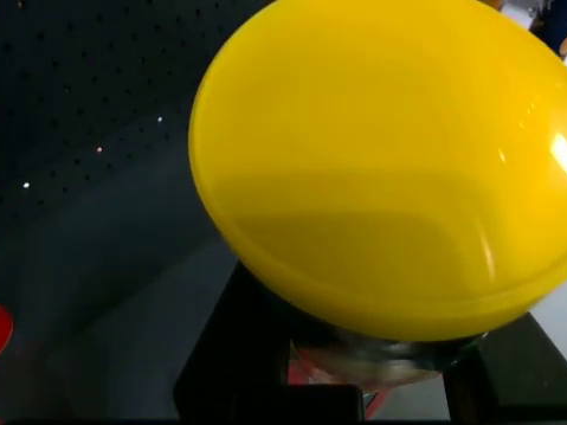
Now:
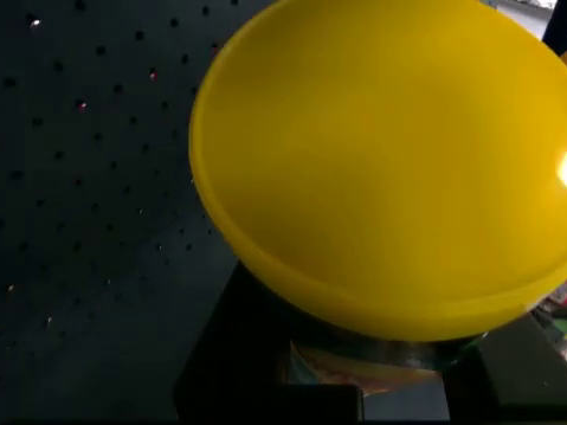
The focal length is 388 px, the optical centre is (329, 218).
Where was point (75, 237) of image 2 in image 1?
[81, 108]
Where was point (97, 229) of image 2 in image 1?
[98, 105]
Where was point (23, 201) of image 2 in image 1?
[44, 68]
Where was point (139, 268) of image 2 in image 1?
[129, 148]
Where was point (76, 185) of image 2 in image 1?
[84, 63]
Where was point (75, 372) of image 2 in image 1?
[79, 220]
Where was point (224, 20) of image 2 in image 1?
out of view
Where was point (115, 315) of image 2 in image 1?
[110, 184]
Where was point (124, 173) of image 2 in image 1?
[121, 61]
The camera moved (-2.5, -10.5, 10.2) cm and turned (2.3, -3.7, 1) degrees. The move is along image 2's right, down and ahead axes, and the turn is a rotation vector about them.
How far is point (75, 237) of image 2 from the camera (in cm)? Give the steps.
Match in image 1: (81, 108)
Lens distortion: small
Corrected for the turn = (81, 108) rotated by (-2.3, 3.7, -1) degrees = (116, 132)
Parallax in y = 132 - 237 = -105 px
Pixels from centre = 132 - 218 = -86 px
Depth = (focal length · move down - pixels from centre · move ahead) / parallax = (388 · (-10.5) - (-86) · 10.2) / (-105) = (-4074 - (-877.2)) / (-105) = -3196.8 / (-105) = 30.4 cm
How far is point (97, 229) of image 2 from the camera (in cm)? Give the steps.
Match in image 1: (98, 105)
Lens distortion: small
Corrected for the turn = (98, 105) rotated by (-2.3, 3.7, -1) degrees = (131, 129)
Parallax in y = 129 - 229 = -100 px
Pixels from centre = 129 - 218 = -89 px
Depth = (focal length · move down - pixels from centre · move ahead) / parallax = (388 · (-10.5) - (-89) · 10.2) / (-100) = (-4074 - (-907.8)) / (-100) = -3166.2 / (-100) = 31.7 cm
